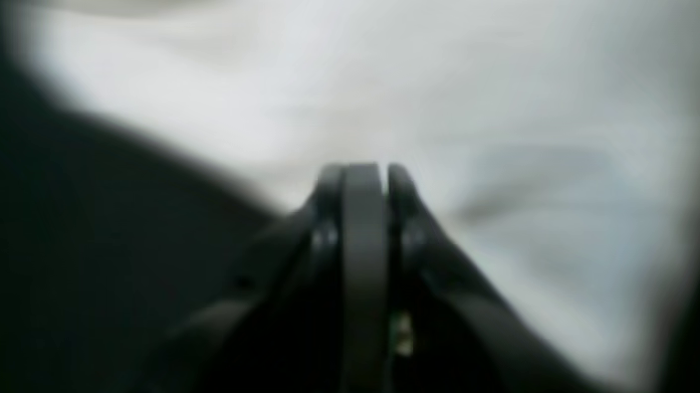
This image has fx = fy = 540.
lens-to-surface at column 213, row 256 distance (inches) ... 8.3
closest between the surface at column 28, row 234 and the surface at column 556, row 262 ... surface at column 556, row 262
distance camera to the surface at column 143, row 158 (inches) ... 8.7
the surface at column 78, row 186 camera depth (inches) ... 9.1
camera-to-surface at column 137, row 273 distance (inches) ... 8.7
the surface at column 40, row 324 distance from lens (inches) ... 9.3
